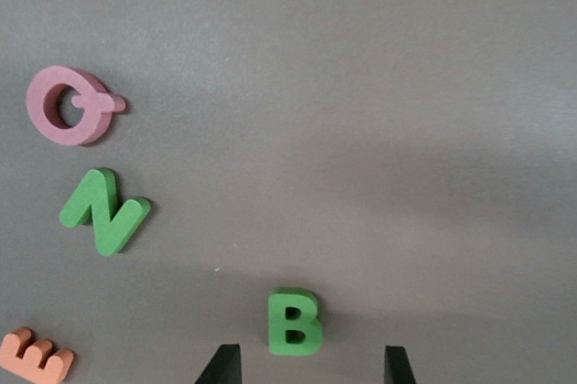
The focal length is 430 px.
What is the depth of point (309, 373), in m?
0.21
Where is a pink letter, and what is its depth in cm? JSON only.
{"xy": [73, 104], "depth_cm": 17.9}
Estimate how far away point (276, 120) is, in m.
0.18
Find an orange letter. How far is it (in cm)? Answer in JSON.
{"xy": [34, 355], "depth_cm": 20.8}
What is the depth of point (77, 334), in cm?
21.2
